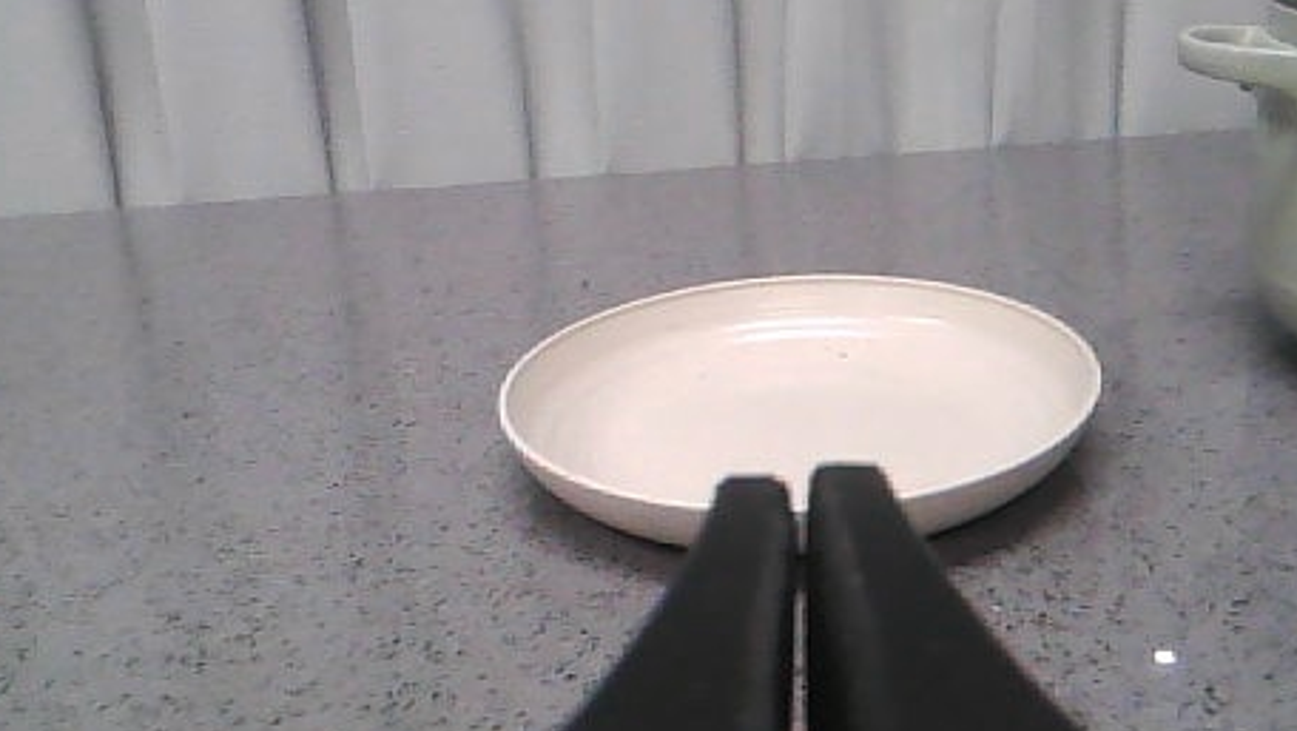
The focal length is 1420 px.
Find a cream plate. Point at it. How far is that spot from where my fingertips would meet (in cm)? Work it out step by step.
Where the fingertips would meet: pixel (795, 567), depth ≈ 12.0 cm
Cream plate: pixel (948, 385), depth ≈ 49.8 cm
Forward = object depth - fingertip depth = 49.8 - 12.0 = 37.8 cm
Right of the fingertips ≈ 5.4 cm
Down from the fingertips ≈ 3.1 cm
Distance = sqrt(forward^2 + right^2 + down^2) = sqrt(37.8^2 + 5.4^2 + 3.1^2) = 38.3 cm
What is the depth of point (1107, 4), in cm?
89.0
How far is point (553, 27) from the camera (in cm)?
86.0
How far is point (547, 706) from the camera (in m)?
0.343
